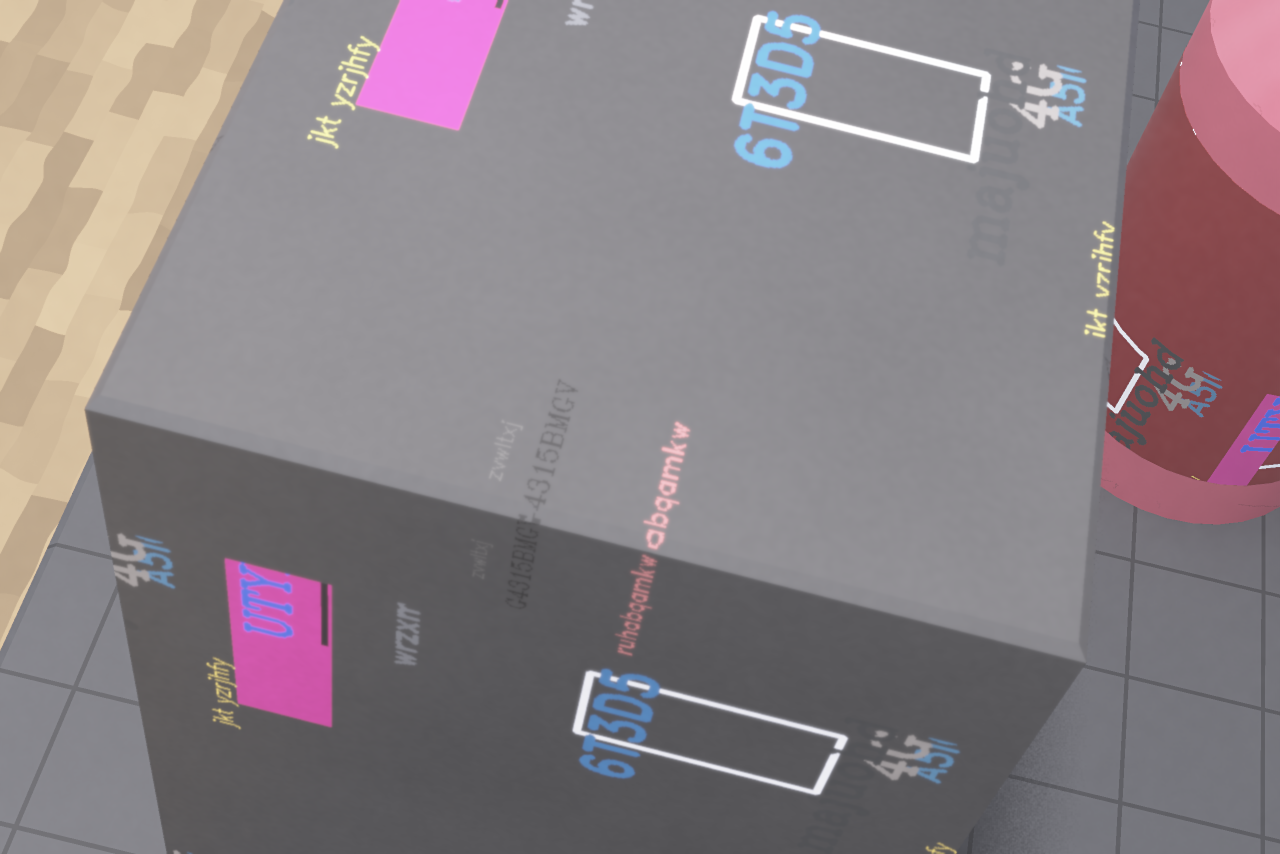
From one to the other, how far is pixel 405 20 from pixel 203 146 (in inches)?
49.08

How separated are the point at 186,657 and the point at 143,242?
1190 mm

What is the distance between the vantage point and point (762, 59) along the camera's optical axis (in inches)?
5.68

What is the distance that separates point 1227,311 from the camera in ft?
1.134

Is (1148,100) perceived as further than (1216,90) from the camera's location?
Yes

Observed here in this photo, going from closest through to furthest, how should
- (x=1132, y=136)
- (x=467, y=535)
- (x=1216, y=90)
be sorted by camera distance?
(x=467, y=535) < (x=1216, y=90) < (x=1132, y=136)

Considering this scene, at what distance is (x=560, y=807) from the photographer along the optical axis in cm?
15.2

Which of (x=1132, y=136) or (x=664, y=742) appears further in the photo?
(x=1132, y=136)

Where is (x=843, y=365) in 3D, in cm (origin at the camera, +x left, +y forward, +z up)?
(-1.4, 12.8, 0.4)

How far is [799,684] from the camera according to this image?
12.8 cm

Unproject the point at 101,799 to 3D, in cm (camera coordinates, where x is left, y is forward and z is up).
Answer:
(9.4, 32.9, -6.5)

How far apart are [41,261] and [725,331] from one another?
3.974 ft

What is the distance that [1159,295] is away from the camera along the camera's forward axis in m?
0.356

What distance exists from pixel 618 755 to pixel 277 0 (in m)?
1.367

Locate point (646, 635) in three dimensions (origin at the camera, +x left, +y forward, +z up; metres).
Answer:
(0.000, 0.127, -0.014)

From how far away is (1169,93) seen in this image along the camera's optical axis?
13.63 inches

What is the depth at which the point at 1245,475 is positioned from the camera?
0.380m

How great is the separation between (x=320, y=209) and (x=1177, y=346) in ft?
0.853

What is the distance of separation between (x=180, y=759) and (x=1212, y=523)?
0.930 feet

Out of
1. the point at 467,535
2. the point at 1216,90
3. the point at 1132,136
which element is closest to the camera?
the point at 467,535

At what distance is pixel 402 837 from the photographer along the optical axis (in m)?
0.163

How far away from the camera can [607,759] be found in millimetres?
143

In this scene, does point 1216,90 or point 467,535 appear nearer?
point 467,535
